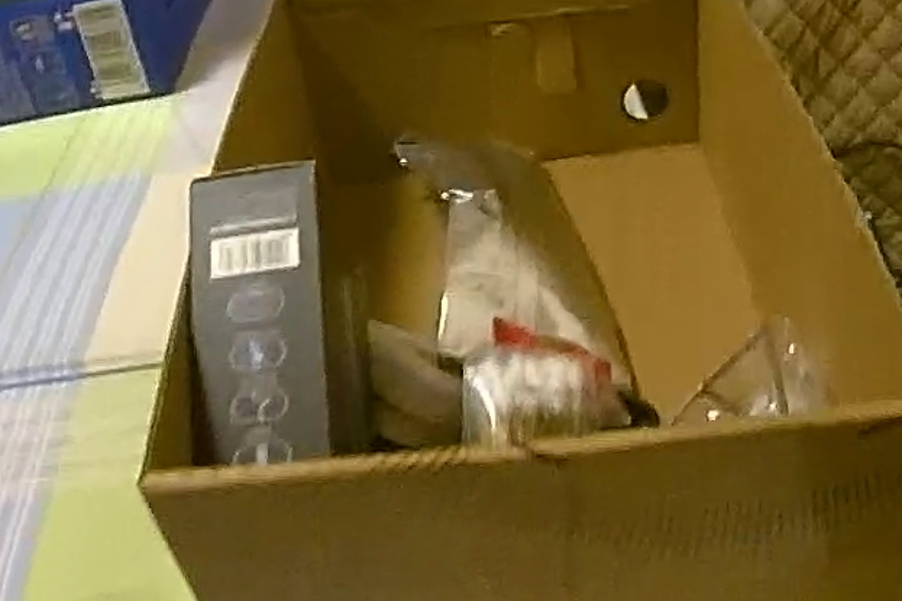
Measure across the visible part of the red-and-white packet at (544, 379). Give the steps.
Physical span ≈ 5.0 cm
Opposite edges: (463, 382), (612, 378)
Apparent span = sqrt((612 - 463)^2 + (382 - 378)^2) = 149 px
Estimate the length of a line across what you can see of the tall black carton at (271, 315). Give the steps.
Physical span ≈ 4.1 cm
Opposite edges: (190, 323), (322, 311)
Apparent span = sqrt((322 - 190)^2 + (323 - 311)^2) = 133 px
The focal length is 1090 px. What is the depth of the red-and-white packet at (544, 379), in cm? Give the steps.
Distance = focal length * physical span / apparent span = 1090 * 5.0 / 149 = 36.6 cm
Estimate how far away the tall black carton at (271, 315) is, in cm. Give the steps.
Distance = focal length * physical span / apparent span = 1090 * 4.1 / 133 = 33.6 cm
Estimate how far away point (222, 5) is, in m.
0.803
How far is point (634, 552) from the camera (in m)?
0.295
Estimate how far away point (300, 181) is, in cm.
33.8
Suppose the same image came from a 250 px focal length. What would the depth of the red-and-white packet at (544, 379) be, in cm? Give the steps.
Distance = focal length * physical span / apparent span = 250 * 5.0 / 149 = 8.4 cm
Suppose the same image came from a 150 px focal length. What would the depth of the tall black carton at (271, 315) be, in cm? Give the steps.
Distance = focal length * physical span / apparent span = 150 * 4.1 / 133 = 4.6 cm
